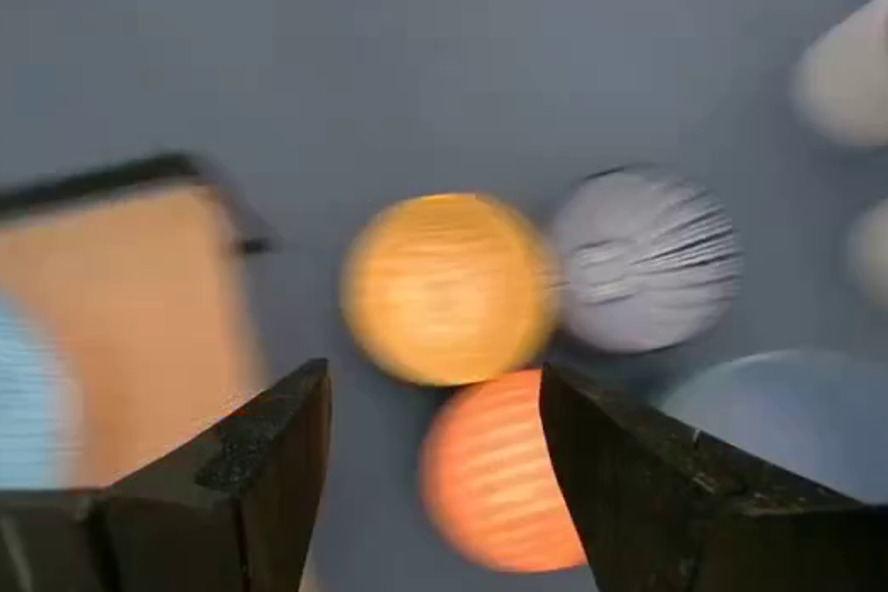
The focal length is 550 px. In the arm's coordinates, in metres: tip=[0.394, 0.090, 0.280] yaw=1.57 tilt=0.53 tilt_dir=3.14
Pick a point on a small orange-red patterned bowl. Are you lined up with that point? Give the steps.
Small orange-red patterned bowl: at (498, 471)
Spot straight below the gripper: (400, 383)
Offset right in the picture ≈ 0.058 m
Offset up in the picture ≈ -0.053 m
Picture right, in the arm's axes = (cos(yaw), sin(yaw)) = (cos(1.57), sin(1.57)) = (0.001, 1.000)
Picture up, in the arm's axes = (-sin(yaw), cos(yaw)) = (-1.000, 0.001)
Move = offset right * picture right + offset up * picture up = 0.058 * (0.001, 1.000) + (-0.053) * (-1.000, 0.001) = (0.053, 0.058) m
Target = tip + move = (0.394, 0.090) + (0.053, 0.058) = (0.447, 0.148) m
Distance to move = sqrt(0.053^2 + 0.058^2) = 0.079 m
Lined up (within 0.02 m)? 0.079 >= 0.02, so no
